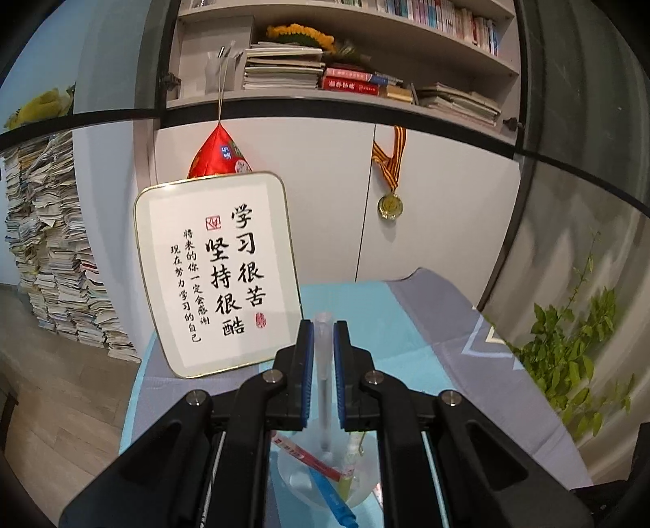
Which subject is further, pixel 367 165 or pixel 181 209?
pixel 367 165

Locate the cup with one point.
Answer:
[325,483]

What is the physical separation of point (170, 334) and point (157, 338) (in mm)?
93

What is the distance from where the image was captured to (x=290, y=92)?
45.1cm

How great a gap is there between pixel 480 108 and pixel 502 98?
118 mm

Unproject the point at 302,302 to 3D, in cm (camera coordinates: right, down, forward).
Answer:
(-4.0, 6.5, 42.3)

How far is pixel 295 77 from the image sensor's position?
0.464m

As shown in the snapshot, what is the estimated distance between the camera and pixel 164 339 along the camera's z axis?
0.247m

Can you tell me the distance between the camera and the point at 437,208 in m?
0.621

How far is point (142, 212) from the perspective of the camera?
8.93 inches

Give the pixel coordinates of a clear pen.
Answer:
(324,366)

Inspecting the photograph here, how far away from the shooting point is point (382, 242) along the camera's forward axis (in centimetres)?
65.3

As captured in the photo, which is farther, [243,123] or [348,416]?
[243,123]

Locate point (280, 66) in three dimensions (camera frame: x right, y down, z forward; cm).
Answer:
(-10.9, -46.9, 44.1)

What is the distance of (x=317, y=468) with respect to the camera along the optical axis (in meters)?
0.139

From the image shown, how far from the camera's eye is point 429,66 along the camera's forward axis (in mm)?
617

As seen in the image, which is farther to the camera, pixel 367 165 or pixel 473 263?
pixel 473 263

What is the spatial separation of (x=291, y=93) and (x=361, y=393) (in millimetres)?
571

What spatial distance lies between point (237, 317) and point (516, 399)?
0.411 m
